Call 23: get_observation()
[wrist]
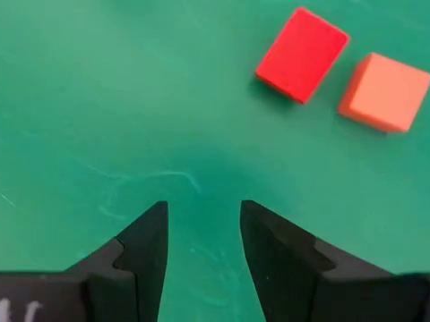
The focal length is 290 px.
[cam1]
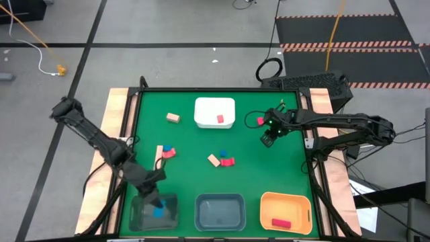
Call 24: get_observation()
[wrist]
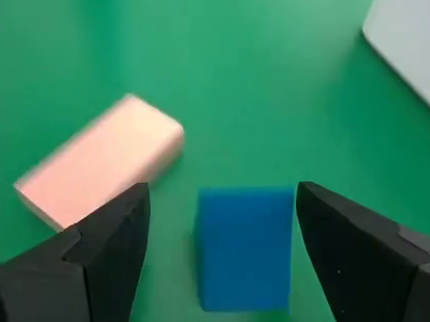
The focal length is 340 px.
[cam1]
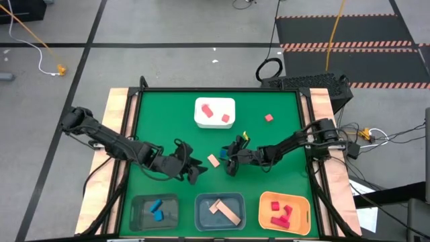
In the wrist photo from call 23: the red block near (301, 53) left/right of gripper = right
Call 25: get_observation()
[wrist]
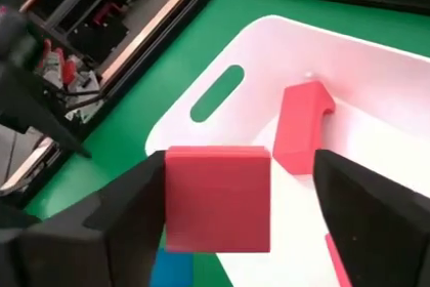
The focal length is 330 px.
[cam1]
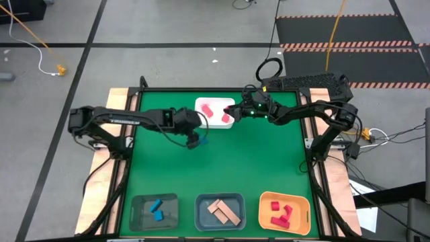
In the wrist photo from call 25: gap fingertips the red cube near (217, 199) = 0.019m
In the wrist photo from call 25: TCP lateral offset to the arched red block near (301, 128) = right by 0.050m
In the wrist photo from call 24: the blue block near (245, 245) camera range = 0.112m
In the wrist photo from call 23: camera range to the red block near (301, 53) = 0.138m
